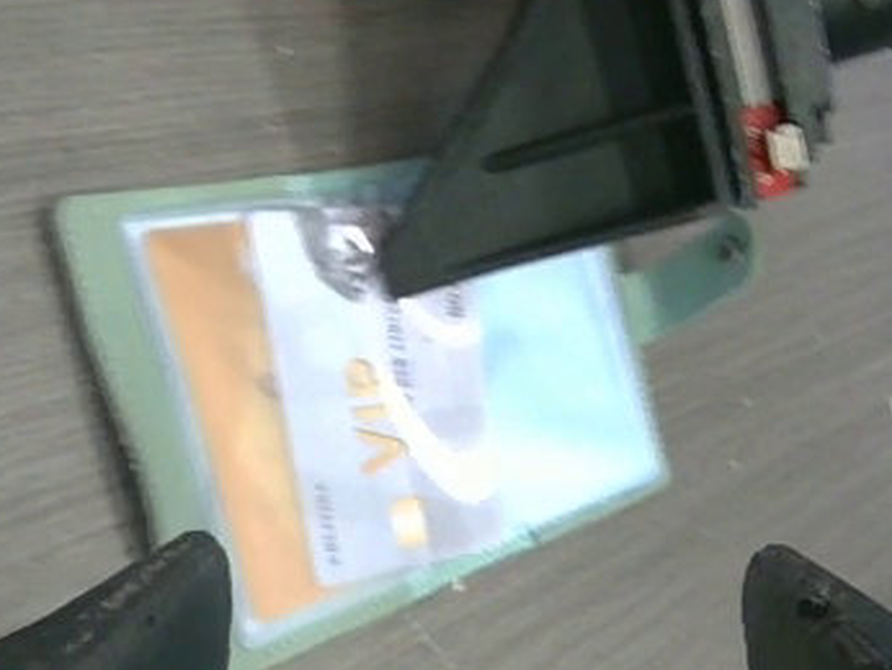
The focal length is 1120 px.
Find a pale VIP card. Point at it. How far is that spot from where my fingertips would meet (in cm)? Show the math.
Where the fingertips would meet: at (481, 558), depth ≈ 14.9 cm
Pale VIP card: at (375, 359), depth ≈ 26.0 cm
Forward = object depth − fingertip depth = 26.0 − 14.9 = 11.1 cm
Right of the fingertips ≈ -2.7 cm
Down from the fingertips ≈ -3.3 cm
Total distance = √(forward² + right² + down²) = √(11.1² + (-2.7)² + (-3.3)²) = 11.9 cm
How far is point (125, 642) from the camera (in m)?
0.108
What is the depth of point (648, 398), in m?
0.338
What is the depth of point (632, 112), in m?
0.249
